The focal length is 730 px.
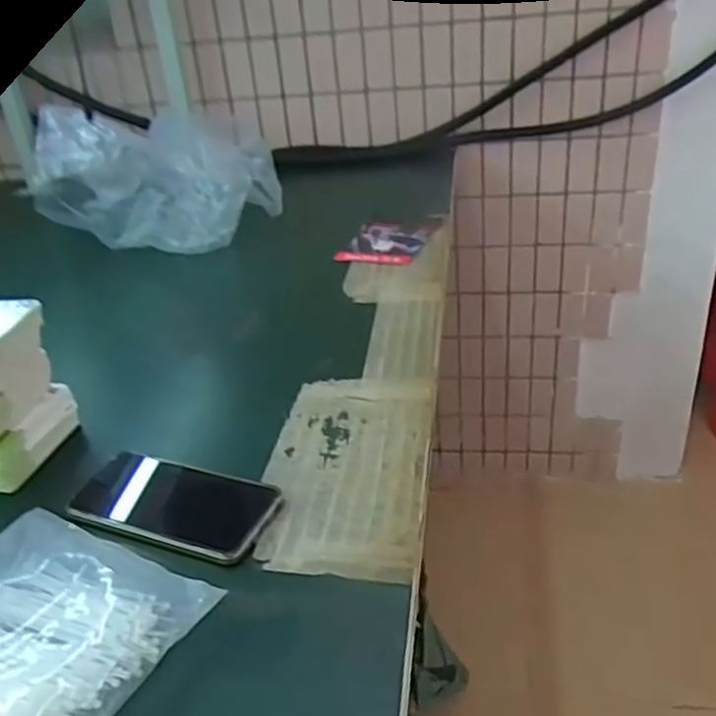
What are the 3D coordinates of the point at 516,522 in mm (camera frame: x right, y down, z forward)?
(311, 322, 1422)

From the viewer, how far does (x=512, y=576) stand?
4.342 ft

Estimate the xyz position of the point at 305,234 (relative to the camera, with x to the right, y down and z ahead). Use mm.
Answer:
(-86, -202, 1192)

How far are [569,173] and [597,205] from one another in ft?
0.260

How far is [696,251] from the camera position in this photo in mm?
1245

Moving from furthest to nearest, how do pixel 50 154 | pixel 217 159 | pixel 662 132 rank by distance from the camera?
1. pixel 662 132
2. pixel 217 159
3. pixel 50 154

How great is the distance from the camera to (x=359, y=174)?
116.5 centimetres

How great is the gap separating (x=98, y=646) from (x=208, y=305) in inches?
30.22

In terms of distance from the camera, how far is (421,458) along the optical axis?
587mm

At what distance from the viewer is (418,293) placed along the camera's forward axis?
0.787 m

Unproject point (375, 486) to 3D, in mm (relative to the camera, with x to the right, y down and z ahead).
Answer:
(13, 100, 564)

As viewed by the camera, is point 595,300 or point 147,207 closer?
point 147,207

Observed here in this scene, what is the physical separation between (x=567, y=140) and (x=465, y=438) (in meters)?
0.657

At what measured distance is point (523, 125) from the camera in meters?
1.135

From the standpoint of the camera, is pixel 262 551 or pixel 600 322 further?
pixel 600 322

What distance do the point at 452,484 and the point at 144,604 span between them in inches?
45.59

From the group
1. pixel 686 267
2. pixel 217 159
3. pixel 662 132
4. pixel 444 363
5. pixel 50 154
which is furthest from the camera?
pixel 444 363

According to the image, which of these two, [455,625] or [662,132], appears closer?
[662,132]

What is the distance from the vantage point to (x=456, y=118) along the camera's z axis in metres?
1.118

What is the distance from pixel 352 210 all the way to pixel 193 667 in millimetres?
893

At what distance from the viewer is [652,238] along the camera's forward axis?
1243 millimetres

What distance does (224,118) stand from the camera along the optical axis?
106.8cm

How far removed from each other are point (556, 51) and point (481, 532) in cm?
86.8
